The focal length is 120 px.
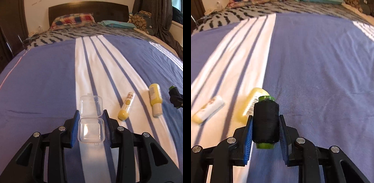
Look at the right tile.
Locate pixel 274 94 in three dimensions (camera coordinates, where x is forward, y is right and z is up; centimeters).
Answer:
(19.3, -1.3, -0.5)

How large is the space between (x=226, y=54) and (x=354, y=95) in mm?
337

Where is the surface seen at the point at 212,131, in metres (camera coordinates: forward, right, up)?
(0.152, -0.110, -0.066)

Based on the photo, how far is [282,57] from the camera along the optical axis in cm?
25.8

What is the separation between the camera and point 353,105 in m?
0.17

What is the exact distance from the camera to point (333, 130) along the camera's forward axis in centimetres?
14.7

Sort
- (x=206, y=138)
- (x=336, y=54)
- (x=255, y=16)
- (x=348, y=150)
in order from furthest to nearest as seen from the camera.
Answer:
(x=255, y=16)
(x=336, y=54)
(x=206, y=138)
(x=348, y=150)

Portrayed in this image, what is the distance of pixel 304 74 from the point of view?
0.720 feet

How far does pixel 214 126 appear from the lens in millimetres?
158

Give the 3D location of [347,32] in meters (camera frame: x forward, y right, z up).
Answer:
(0.375, 0.275, 0.233)

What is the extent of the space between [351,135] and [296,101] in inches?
4.06

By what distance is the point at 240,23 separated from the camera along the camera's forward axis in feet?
1.66

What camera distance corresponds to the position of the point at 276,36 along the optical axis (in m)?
0.34

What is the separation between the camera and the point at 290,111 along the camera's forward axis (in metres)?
0.17

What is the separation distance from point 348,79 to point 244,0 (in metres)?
1.30

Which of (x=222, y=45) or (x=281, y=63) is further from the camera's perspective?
(x=222, y=45)

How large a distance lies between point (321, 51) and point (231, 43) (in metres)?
0.29

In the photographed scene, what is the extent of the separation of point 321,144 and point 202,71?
1.076 ft

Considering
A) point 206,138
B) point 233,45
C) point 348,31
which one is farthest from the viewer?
point 348,31

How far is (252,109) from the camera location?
0.15 metres

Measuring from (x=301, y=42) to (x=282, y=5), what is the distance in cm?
71.1

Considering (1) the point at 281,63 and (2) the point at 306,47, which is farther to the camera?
(2) the point at 306,47

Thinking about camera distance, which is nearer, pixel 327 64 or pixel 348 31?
pixel 327 64
